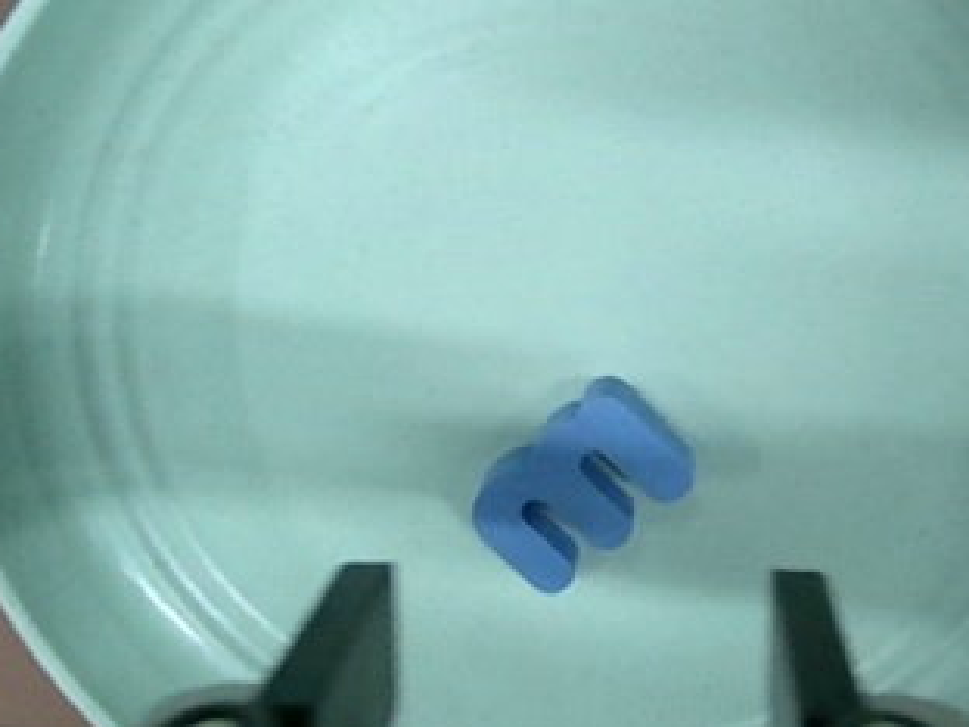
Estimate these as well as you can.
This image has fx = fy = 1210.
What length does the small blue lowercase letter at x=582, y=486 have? Looks like 1.5 inches.
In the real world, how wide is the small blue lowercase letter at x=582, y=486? Just about 1.0 inches.
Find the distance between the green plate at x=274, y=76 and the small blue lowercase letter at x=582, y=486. approx 3.3 inches
